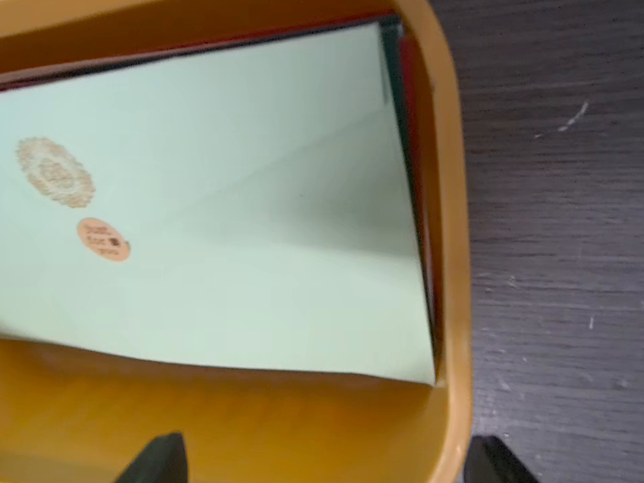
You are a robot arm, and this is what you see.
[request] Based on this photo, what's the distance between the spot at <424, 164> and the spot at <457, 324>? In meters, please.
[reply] ~0.038 m
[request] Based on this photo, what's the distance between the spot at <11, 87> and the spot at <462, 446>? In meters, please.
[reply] ~0.161 m
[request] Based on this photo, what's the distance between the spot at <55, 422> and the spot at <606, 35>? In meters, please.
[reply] ~0.255 m
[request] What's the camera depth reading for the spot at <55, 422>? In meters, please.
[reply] ~0.208 m
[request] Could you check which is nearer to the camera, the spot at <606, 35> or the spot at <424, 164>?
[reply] The spot at <424, 164>
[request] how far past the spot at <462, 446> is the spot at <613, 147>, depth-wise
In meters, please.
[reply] ~0.024 m
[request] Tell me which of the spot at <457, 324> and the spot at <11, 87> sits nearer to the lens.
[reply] The spot at <457, 324>
